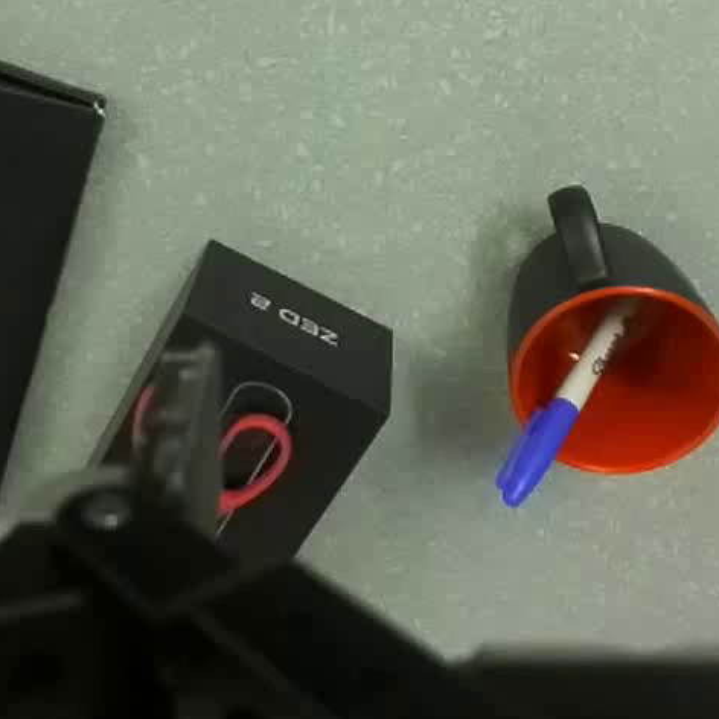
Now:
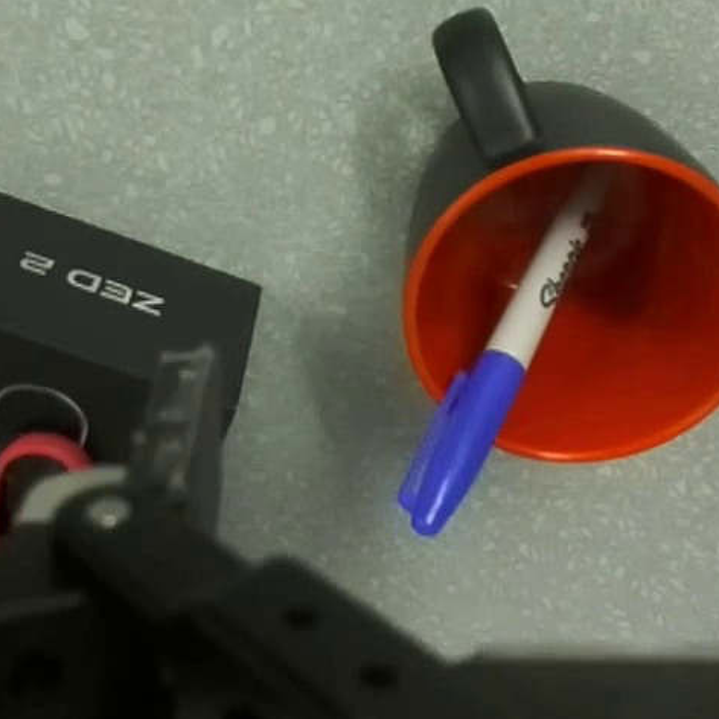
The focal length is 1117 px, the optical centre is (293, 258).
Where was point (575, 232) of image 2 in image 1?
[617, 328]
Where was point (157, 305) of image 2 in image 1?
[334, 338]
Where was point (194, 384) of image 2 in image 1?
on the gripper
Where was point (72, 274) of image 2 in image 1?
[282, 312]
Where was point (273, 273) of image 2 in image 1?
[402, 322]
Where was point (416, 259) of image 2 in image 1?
[524, 338]
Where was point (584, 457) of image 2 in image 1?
[607, 470]
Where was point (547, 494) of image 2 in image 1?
[564, 495]
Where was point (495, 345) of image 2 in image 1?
[562, 394]
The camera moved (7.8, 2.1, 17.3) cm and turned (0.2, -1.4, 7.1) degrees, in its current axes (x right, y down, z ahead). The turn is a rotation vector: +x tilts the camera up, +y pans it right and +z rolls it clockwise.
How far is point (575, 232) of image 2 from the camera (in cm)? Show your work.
In image 1: (617, 328)
Lens distortion: small
Without the rotation = (617, 328) rotated by (-0.2, 1.4, -7.1) degrees = (653, 290)
Parallax in x = 653 - 575 = 78 px
Pixels from centre = 653 - 293 = 360 px
Depth = (focal length * move right - pixels from centre * move ahead) / parallax = (1117 * 7.8 - 360 * 17.3) / 78 = (8712.6 - 6228) / 78 = 2484.6 / 78 = 31.9 cm
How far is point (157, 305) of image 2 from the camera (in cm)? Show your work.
In image 1: (334, 338)
Lens distortion: small
Without the rotation = (334, 338) rotated by (-0.2, 1.4, -7.1) degrees = (371, 335)
Parallax in x = 371 - 157 = 214 px
Pixels from centre = 371 - 293 = 78 px
Depth = (focal length * move right - pixels from centre * move ahead) / parallax = (1117 * 7.8 - 78 * 17.3) / 214 = (8712.6 - 1349.4) / 214 = 7363.2 / 214 = 34.4 cm
